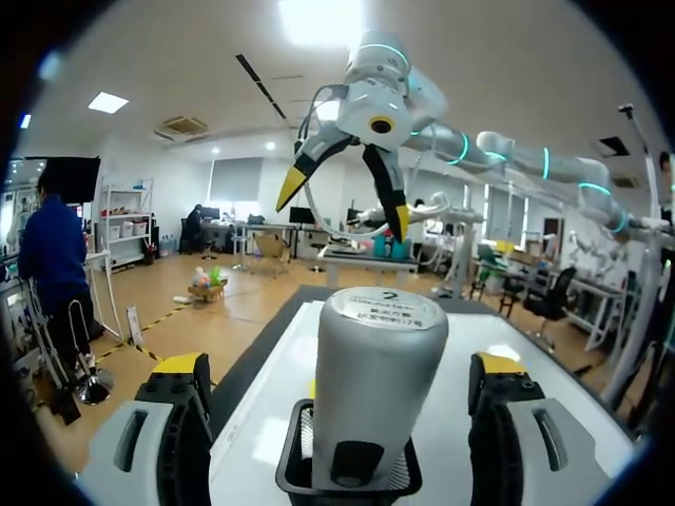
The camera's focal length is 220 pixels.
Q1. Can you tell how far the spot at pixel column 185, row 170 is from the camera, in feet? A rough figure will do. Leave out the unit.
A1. 13

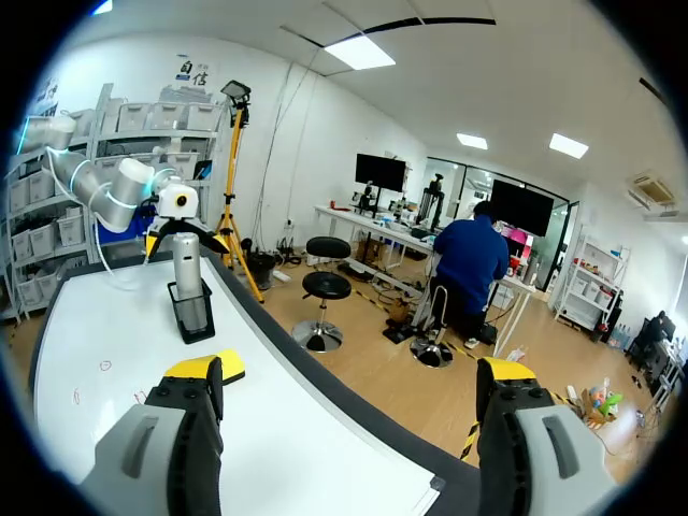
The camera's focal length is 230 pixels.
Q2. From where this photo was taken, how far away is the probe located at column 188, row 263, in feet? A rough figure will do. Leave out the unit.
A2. 1

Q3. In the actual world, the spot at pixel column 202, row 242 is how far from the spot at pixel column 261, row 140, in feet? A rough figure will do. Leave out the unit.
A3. 8

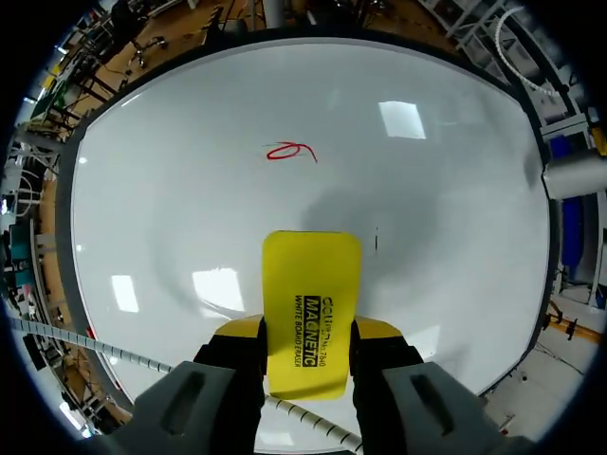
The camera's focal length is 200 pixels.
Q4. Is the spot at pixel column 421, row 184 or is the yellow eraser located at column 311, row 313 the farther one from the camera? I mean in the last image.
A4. spot at pixel column 421, row 184

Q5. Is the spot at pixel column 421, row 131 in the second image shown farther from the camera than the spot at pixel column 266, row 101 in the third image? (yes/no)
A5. Yes

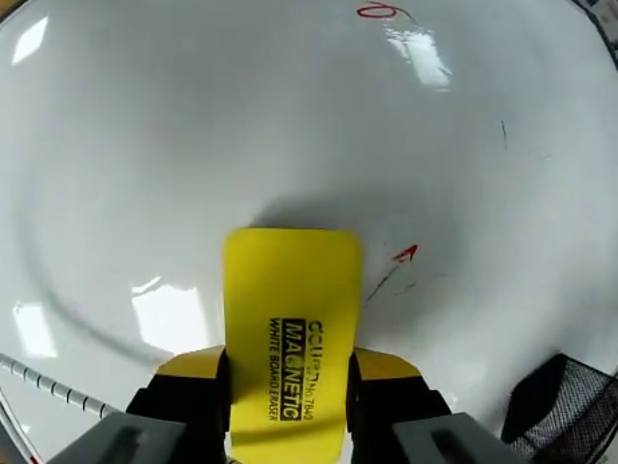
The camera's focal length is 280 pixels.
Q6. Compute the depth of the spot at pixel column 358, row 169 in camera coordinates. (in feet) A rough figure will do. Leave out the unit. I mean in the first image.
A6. 16

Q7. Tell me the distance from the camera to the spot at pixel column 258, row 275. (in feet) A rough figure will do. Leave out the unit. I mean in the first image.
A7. 11

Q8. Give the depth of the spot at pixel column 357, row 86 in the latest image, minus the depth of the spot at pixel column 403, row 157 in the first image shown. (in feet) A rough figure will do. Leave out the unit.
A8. -14

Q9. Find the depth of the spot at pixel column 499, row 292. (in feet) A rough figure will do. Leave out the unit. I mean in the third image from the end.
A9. 9

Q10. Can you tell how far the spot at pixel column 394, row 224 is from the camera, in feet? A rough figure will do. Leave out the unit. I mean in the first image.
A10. 1

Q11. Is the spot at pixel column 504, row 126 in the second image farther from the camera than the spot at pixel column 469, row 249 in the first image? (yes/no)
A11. Yes

